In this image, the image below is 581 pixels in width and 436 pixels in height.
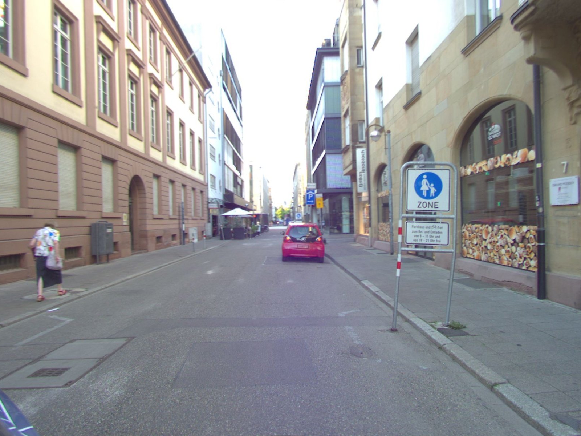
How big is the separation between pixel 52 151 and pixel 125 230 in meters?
5.59

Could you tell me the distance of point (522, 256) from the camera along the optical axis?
691 cm

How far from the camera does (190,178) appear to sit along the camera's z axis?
88.8 feet

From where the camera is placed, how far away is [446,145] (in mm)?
9444

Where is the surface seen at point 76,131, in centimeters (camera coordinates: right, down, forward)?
(-733, -286, 1221)

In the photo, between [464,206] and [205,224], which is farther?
[205,224]

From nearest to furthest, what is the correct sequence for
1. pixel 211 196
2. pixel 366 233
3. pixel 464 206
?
pixel 464 206 → pixel 366 233 → pixel 211 196

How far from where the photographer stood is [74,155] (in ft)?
40.7

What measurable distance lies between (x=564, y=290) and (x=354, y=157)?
13590 millimetres

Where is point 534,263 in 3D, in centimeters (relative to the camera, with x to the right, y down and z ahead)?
(440, 80, 662)

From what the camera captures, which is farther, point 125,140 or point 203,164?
point 203,164

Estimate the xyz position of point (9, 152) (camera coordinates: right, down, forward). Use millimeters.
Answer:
(-7460, -1704, 9486)

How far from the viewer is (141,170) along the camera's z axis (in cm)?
1786

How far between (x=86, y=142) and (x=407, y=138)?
1127cm

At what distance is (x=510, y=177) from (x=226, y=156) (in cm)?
3839

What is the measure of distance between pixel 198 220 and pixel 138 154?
41.6 ft

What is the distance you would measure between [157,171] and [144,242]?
13.6 feet

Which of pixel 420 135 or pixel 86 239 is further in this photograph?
pixel 86 239

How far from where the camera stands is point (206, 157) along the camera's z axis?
3300 cm

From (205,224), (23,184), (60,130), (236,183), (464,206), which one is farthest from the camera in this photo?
(236,183)

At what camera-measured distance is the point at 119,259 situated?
15.1 metres

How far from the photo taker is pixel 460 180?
193 inches

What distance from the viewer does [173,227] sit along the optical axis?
22.7 m
